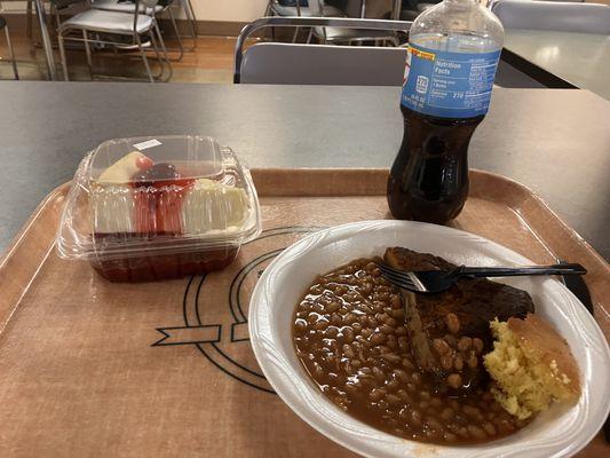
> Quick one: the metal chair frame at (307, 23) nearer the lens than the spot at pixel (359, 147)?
no
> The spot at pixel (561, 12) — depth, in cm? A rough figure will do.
229 cm
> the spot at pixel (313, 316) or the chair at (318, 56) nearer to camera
the spot at pixel (313, 316)
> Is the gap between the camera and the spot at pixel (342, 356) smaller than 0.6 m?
no
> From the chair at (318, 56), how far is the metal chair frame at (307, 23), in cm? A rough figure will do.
14 cm
